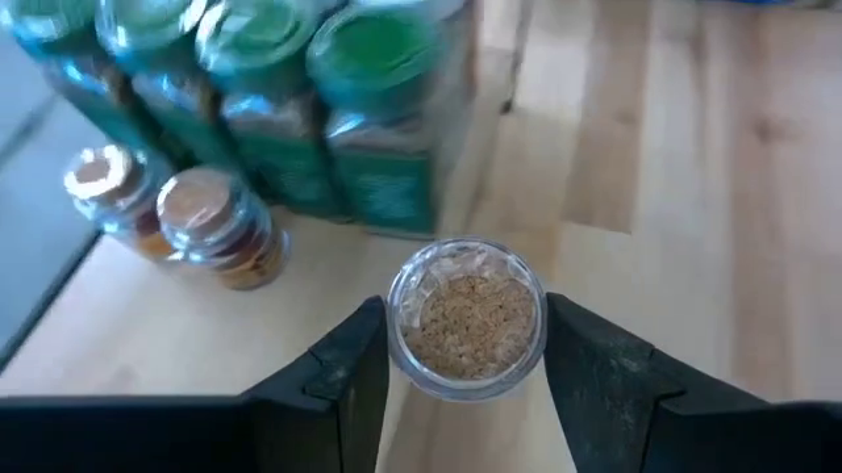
**Measure the small spice jar near (226, 237) for me, longest side. Use cm. Return JSON.**
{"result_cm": 6.6}

**How far is the green-lidded spice jar near (253, 38) from where the picture was taken, in cm? Return JSON.**
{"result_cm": 14.2}

**Set the gripper width for the small spice jar near (226, 237): how wide is it, in cm? Return JSON.**
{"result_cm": 3.9}

**Next, the distance between the green-lidded spice jar near (253, 38) and the small spice jar near (226, 237). Use cm. Return JSON.**
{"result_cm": 7.9}

